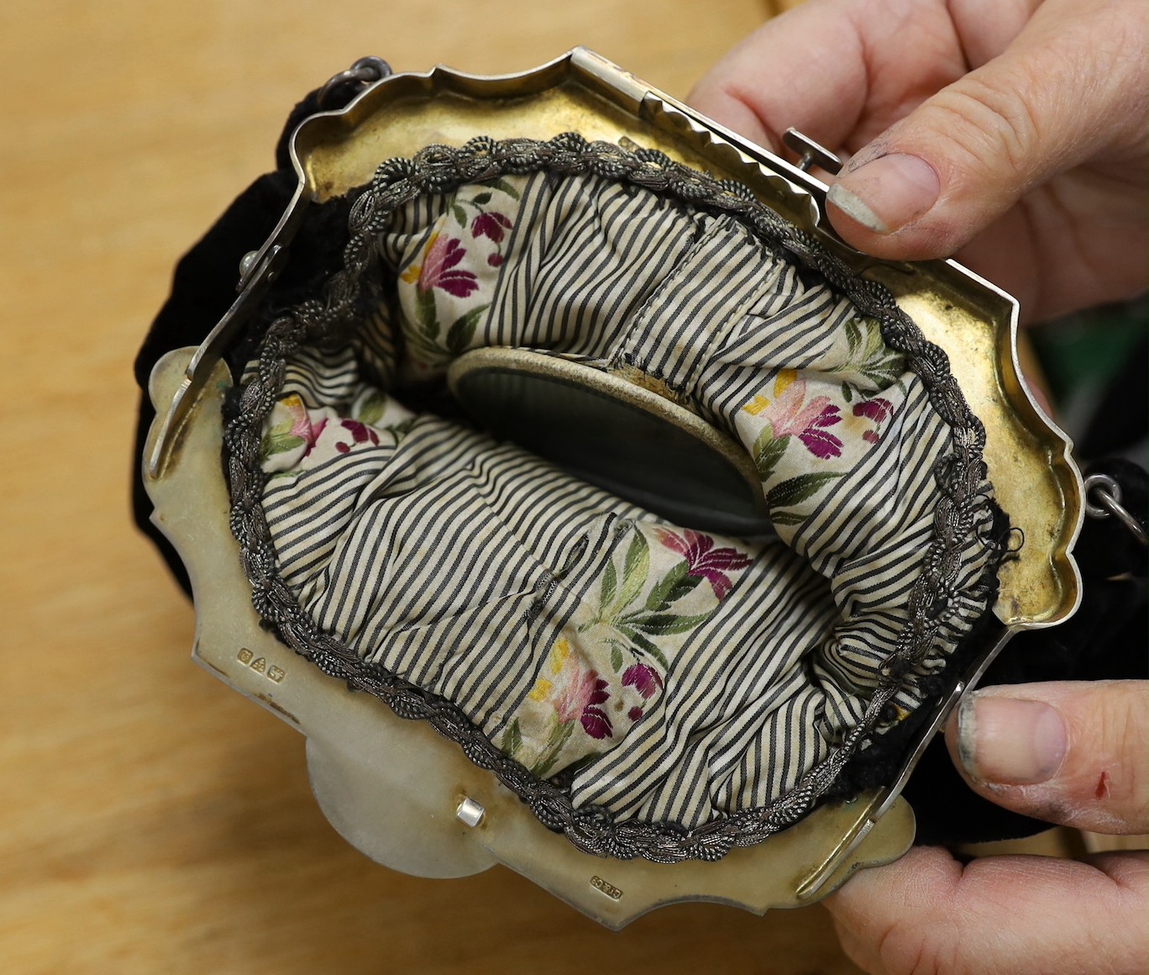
does the camera sit more than 0.1 m from the oval metal disc inside bag Yes
What's the as-the-crow-flies distance from pixel <643, 753> to the oval metal disc inside bag seen at <615, 436>? (in meters) Approx. 0.046 m
Tell me the distance from the camera to pixel <643, 753>. (in meters) Approx. 0.180 m
